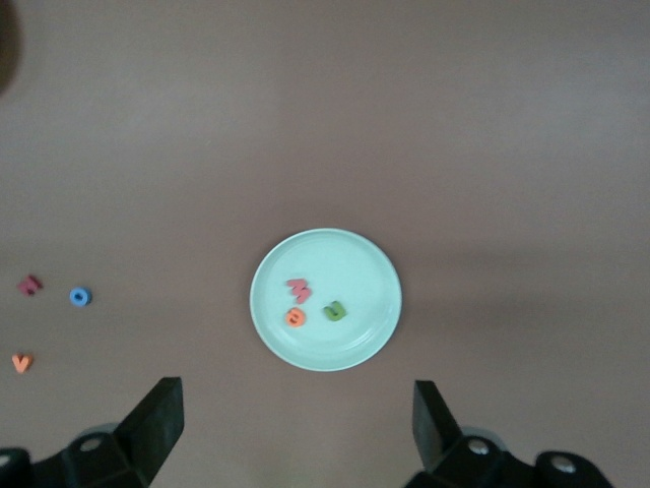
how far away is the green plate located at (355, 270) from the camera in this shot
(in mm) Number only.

529

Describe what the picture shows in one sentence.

A light turquoise plate with three small colourful letter- or number-shaped pieces on it sits on a plain brownish-grey surface, with three more such pieces to the left and black gripper fingers at the bottom edge.

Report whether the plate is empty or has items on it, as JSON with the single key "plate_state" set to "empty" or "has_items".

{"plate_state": "has_items"}

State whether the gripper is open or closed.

It is open.

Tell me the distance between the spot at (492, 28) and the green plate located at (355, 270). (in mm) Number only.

342

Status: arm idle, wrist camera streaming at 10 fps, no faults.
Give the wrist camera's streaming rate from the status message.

10 fps

